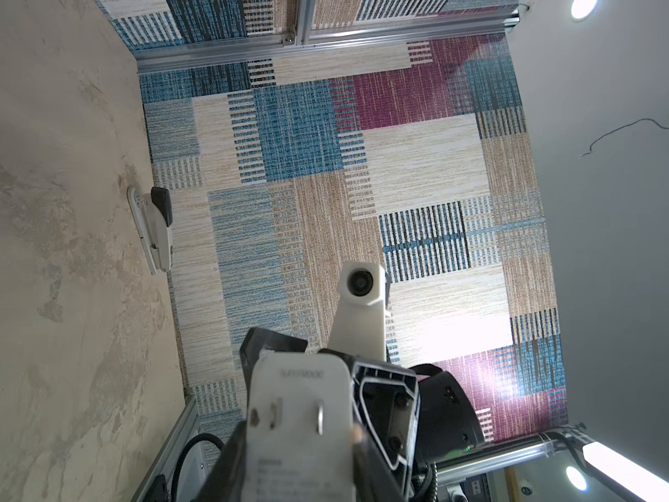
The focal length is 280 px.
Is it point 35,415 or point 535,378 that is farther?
point 535,378

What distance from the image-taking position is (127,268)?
1.351ft

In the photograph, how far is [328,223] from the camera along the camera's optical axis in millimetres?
689

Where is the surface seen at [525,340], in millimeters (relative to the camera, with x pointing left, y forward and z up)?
(-486, 803, -215)

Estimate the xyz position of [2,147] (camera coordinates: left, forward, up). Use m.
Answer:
(0.307, 0.220, 0.089)

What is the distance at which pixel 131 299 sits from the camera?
410 millimetres

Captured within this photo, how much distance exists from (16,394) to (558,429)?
3.607ft

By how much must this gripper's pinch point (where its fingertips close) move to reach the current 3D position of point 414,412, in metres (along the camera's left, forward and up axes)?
(-0.061, 0.091, -0.046)

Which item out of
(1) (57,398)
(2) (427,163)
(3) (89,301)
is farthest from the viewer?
(2) (427,163)

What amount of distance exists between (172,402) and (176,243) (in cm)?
31.2

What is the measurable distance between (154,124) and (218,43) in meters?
0.231

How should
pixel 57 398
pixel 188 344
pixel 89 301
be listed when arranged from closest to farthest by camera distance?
pixel 57 398, pixel 89 301, pixel 188 344

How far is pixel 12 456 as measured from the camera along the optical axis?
0.197 metres

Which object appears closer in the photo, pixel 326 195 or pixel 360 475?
pixel 360 475

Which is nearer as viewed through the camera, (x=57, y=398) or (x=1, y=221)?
(x=1, y=221)

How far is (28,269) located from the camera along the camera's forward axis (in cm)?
23.2

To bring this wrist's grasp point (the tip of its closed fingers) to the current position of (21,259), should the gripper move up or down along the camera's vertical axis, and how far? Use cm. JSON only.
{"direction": "up", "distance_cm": 4.1}

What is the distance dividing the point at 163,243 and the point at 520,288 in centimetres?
85.4

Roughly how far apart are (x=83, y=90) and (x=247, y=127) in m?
0.335

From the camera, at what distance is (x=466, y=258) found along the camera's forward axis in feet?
2.501

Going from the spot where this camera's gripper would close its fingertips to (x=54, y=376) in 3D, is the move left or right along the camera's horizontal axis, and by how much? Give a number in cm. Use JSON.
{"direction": "left", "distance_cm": 26.3}

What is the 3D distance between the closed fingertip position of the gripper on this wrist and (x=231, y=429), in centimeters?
69.1

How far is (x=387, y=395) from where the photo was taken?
0.177 m

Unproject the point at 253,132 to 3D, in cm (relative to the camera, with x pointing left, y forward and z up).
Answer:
(20.0, 65.1, 26.7)

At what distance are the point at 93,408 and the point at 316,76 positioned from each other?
729 mm

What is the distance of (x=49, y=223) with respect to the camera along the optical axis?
0.264 m

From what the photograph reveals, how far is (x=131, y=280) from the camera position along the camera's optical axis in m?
0.415
